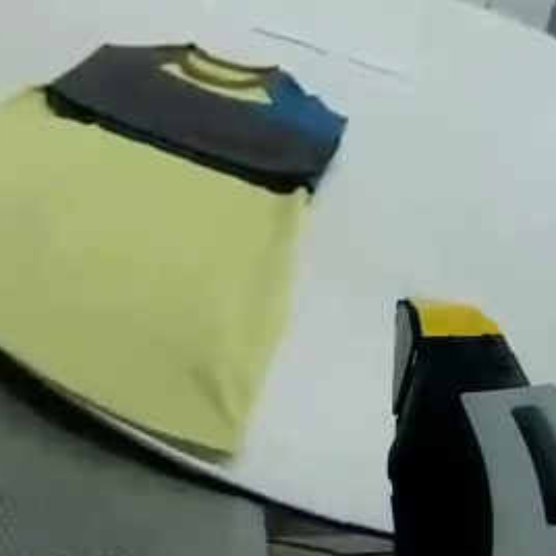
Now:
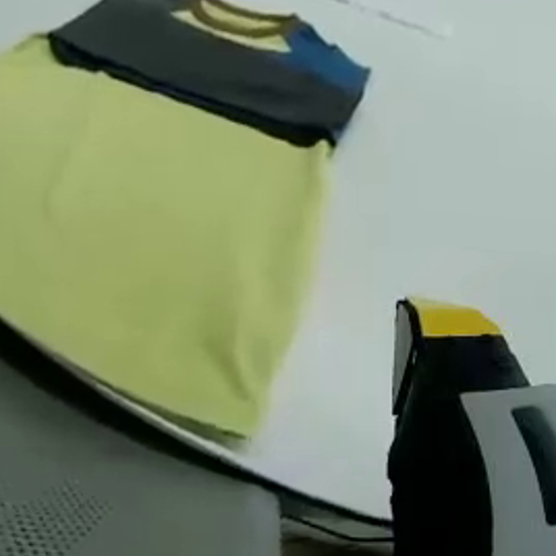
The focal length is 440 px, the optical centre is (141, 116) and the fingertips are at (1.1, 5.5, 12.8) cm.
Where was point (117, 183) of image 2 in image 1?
[109, 228]
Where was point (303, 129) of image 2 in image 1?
[283, 177]
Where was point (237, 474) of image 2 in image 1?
[223, 488]
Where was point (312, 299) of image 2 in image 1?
[290, 332]
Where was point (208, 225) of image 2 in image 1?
[193, 266]
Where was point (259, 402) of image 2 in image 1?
[242, 423]
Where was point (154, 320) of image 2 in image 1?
[142, 350]
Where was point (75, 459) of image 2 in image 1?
[67, 473]
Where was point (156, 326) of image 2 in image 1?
[144, 356]
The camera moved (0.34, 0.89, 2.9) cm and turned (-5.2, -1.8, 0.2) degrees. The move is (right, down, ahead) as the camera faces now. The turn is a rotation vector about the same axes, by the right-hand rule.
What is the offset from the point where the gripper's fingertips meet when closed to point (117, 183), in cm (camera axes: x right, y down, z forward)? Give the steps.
Same point in image 1: (109, 228)
Lens distortion: small
Without the rotation = (109, 228) rotated by (5.2, 1.8, -0.2) degrees = (124, 186)
Disparity in x = 124 − 117 = 7 px, too small to triangulate
Depth by eye ≈ 32.6 cm
Right of the camera = (x − centre x) × depth / focal length = (117 − 141) × 32.6 / 440 = -1.8 cm
Down from the camera = (y − centre y) × depth / focal length = (183 − 116) × 32.6 / 440 = 5.0 cm
Offset = (right, down, depth) − fingertips = (-1.8, 5.0, 32.6) − (1.1, 5.5, 12.8) = (-2.9, -0.5, 19.8) cm
Would the fingertips close on that exact spot? no
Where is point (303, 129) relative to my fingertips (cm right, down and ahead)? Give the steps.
Same point in image 1: (283, 177)
Lens distortion: small
Without the rotation = (283, 177) rotated by (5.2, 1.8, -0.2) degrees = (297, 137)
Disparity in y = 137 − 129 = 8 px, too small to triangulate
Depth by eye ≈ 35.4 cm
Right of the camera ≈ 13.7 cm
Down from the camera ≈ 1.1 cm
Offset = (right, down, depth) − fingertips = (13.7, 1.1, 35.4) − (1.1, 5.5, 12.8) = (12.6, -4.4, 22.6) cm
Would the fingertips close on that exact spot? no
